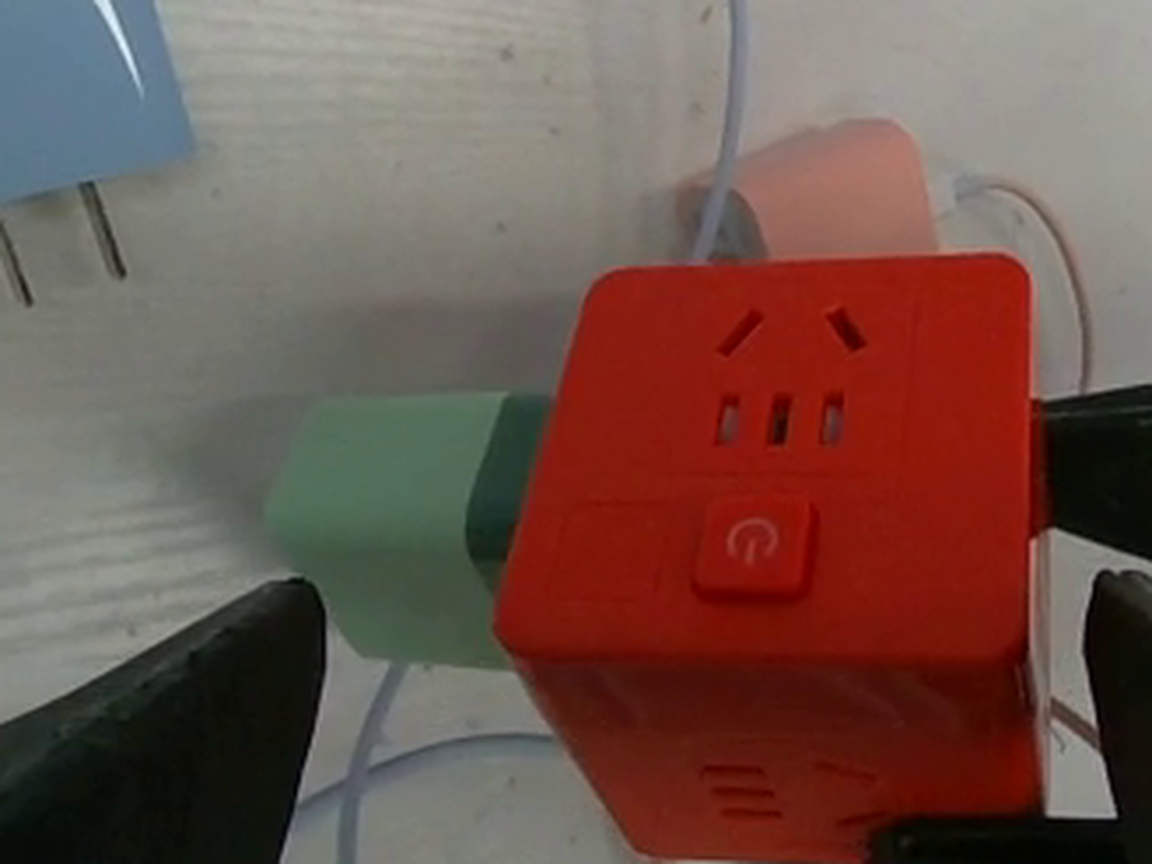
1. Which direction, left or right, would a camera pan that heads toward the red cube socket?
right
2. Once the image is turned upside down by a half-turn rotation, is the red cube socket on the right or left of the green plug?
left
3. Suppose a fan blew on the green plug from the side that faces away from the centre of the picture. Which way would it get pushed, right or left?
right
